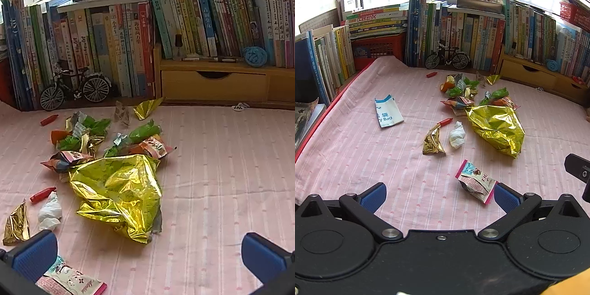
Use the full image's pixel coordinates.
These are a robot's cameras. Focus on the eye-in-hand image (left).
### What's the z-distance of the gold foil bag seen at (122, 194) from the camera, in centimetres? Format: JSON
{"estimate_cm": 40.6}

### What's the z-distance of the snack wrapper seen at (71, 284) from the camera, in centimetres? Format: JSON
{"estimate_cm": 31.0}

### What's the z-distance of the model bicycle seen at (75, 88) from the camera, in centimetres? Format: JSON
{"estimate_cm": 68.6}

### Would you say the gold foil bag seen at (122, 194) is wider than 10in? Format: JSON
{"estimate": false}

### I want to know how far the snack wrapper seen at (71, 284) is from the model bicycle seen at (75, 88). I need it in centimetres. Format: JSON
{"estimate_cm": 50.7}

